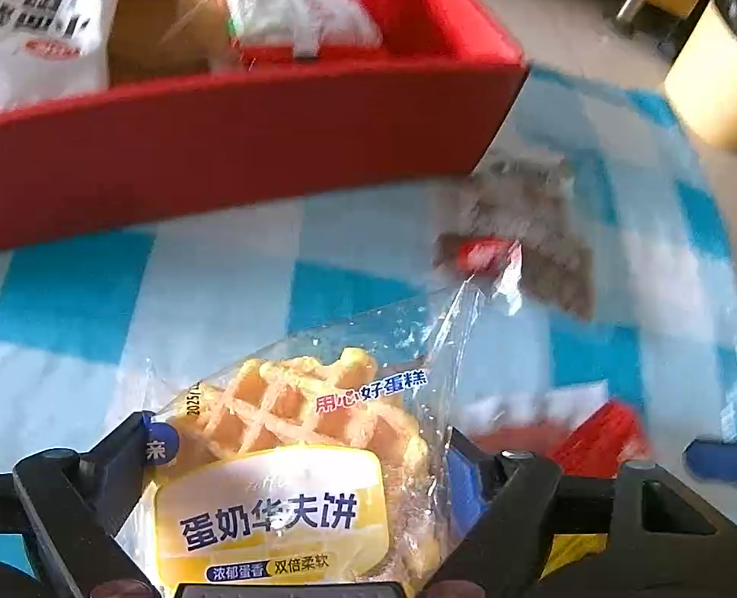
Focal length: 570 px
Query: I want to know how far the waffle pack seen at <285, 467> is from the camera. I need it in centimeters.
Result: 12 cm.
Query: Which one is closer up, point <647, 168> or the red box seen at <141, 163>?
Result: The red box seen at <141, 163>.
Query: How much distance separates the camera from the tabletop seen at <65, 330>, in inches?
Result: 7 in.
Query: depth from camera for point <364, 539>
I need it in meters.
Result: 0.11 m.
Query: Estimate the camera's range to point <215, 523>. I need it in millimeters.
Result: 114 mm.
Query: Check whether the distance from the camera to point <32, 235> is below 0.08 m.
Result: No.
